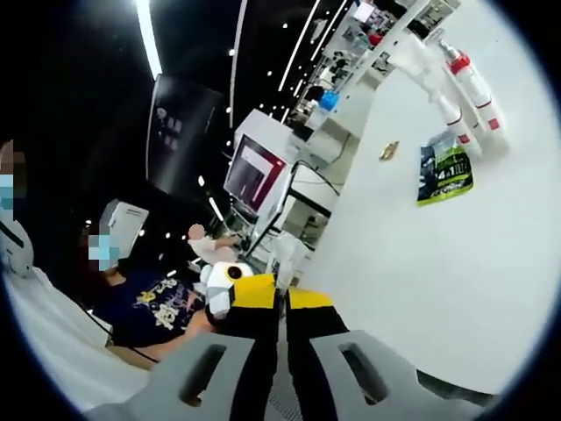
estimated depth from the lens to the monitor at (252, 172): 78.7 cm
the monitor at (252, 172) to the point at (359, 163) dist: 44.1 cm
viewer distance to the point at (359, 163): 60.1 cm
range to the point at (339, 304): 30.9 cm
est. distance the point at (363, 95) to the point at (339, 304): 279.8 cm
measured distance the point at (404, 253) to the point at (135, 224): 310.9 cm
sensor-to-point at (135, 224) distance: 216.9 cm
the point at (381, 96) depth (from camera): 71.7 cm
